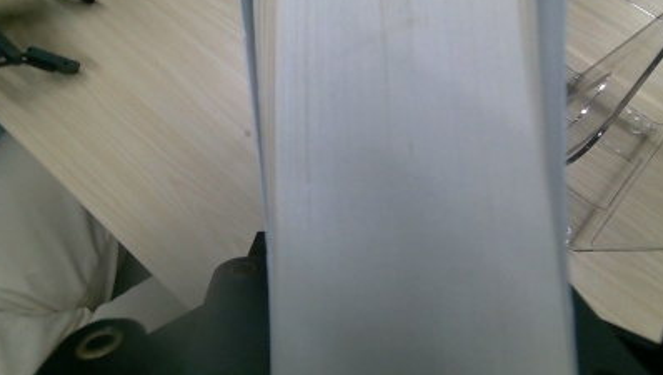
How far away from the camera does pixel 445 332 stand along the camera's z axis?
0.201 feet

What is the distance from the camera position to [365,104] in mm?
68

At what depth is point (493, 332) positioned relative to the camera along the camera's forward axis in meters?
0.06

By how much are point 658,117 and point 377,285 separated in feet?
1.32

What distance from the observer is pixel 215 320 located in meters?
0.07

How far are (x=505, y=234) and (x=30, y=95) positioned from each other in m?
0.46

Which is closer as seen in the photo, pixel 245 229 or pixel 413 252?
pixel 413 252

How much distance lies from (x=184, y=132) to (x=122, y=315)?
262mm

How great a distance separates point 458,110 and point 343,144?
0.02 meters

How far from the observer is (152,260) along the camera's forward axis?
326 mm

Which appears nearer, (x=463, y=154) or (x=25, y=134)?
(x=463, y=154)

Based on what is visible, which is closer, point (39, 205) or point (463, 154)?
point (463, 154)

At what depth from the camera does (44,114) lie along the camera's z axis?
35.8 centimetres

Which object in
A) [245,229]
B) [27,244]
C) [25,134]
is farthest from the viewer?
[27,244]

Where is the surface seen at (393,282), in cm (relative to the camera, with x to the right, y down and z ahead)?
(1.1, 1.7, 6.3)

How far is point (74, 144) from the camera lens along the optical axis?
351 mm

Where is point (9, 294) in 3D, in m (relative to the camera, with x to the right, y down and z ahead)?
(-0.350, 0.116, 0.391)

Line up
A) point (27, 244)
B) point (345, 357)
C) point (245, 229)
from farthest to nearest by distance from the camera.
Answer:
point (27, 244)
point (245, 229)
point (345, 357)

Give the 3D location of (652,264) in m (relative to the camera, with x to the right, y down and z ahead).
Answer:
(0.274, 0.066, 0.306)

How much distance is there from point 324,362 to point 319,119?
4.3 cm

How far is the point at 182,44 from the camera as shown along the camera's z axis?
0.36m

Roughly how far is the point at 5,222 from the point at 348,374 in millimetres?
494

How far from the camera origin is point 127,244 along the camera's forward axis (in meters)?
0.33
